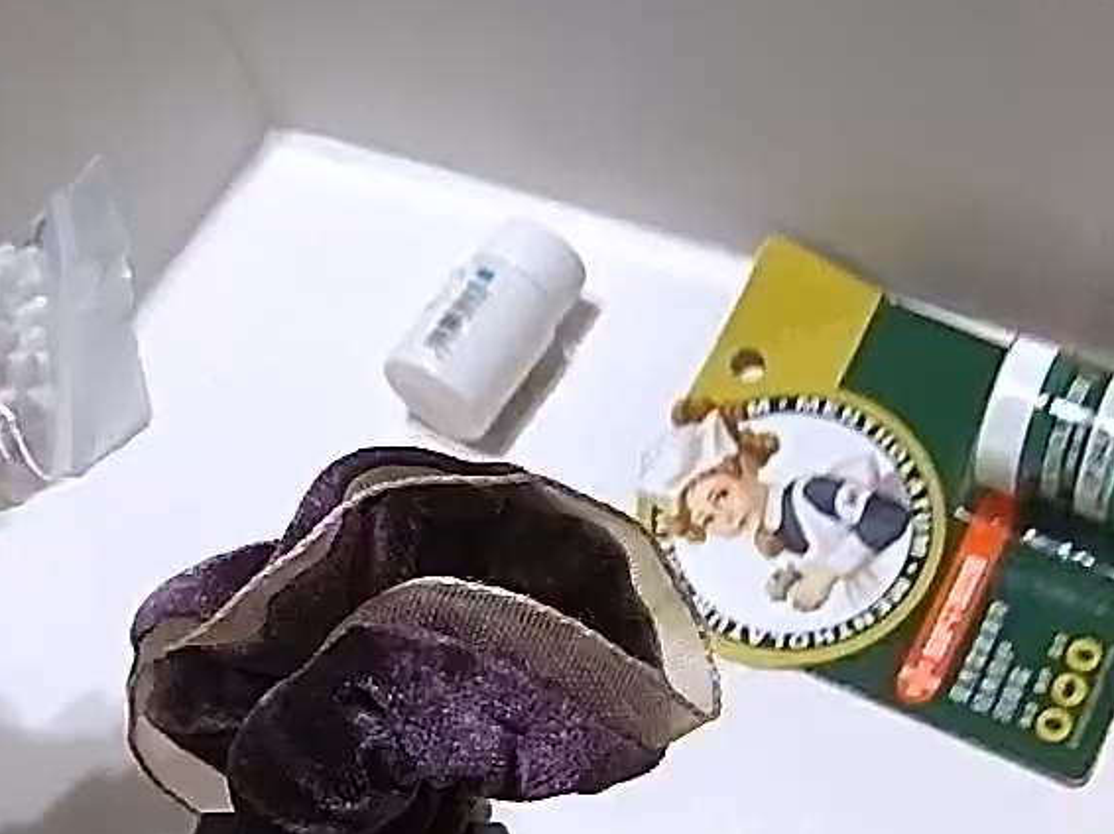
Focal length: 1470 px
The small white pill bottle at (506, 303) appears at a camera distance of 0.320 m.
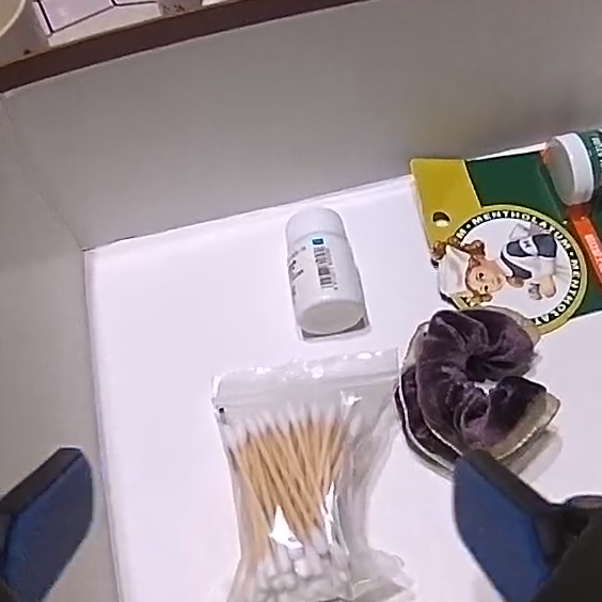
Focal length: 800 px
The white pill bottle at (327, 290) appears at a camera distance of 0.306 m.
